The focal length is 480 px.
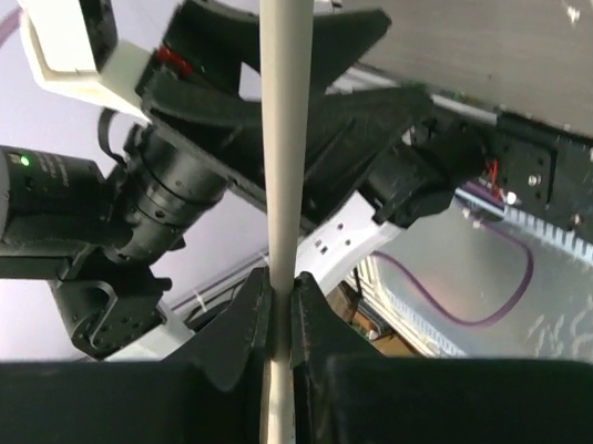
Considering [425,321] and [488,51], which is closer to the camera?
[488,51]

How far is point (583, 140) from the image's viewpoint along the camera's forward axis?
1.386 ft

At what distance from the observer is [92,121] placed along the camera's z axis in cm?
62.3

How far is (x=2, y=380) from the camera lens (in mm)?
33

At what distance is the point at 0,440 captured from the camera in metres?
0.030

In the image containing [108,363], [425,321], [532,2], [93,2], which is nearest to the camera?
[108,363]

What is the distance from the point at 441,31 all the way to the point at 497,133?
12.1cm

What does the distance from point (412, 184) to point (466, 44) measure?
0.505ft

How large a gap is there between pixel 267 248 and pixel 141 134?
63.2cm

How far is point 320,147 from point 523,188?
357mm

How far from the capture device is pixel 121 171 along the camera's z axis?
279 mm

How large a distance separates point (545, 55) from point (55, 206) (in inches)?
15.66

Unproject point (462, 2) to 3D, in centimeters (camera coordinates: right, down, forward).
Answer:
(15.8, -20.9, 45.4)

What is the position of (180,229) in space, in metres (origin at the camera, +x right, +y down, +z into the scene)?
(-0.071, 0.005, 0.294)

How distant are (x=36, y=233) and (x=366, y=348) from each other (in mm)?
211

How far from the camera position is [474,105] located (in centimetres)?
50.9

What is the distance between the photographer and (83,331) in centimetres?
31.2

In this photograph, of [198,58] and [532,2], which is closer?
[198,58]

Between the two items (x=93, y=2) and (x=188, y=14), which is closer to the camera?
(x=93, y=2)

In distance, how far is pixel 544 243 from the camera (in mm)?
519

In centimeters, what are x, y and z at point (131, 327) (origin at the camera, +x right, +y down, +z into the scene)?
(-11.4, 7.2, 32.8)

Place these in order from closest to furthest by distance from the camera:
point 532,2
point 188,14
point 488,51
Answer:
1. point 188,14
2. point 532,2
3. point 488,51

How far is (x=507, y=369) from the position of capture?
0.110 feet
